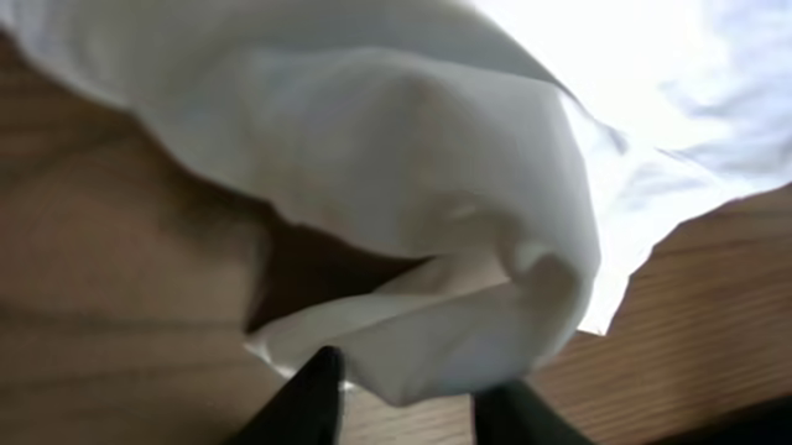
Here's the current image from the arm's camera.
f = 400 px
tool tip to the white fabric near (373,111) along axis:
5.4 cm.
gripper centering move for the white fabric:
Left by 0.7 cm and up by 4.9 cm.
